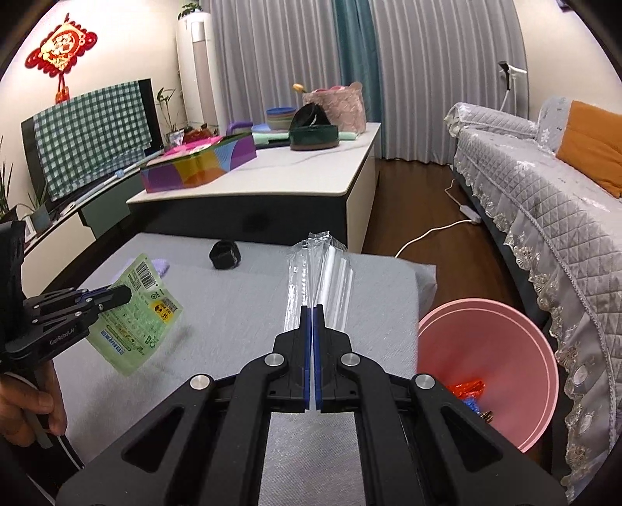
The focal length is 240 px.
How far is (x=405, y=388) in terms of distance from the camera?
0.228 ft

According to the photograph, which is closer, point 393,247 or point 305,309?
point 305,309

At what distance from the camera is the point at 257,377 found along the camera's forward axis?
0.069m

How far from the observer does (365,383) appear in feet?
0.217

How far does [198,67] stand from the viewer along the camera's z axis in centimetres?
140.3

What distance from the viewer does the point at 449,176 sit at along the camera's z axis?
1552 millimetres

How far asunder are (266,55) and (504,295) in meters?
2.476

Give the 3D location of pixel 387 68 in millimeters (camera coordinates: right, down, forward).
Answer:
(636, -1544, 1450)

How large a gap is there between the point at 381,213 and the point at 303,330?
1.113 meters

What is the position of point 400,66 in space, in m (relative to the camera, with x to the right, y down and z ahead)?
(0.743, -1.565, 1.409)

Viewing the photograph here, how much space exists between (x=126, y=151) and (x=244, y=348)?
5.673 feet

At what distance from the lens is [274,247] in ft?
1.328

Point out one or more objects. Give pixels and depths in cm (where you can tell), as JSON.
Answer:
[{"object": "pink bin", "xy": [505, 350], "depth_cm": 27.2}, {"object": "clear plastic wrapper", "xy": [321, 273]}]

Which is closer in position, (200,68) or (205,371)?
(205,371)

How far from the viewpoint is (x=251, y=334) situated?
26.6 centimetres

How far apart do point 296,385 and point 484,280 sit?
0.865m

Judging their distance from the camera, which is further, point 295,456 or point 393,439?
point 295,456

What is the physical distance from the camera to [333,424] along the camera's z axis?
0.172 meters
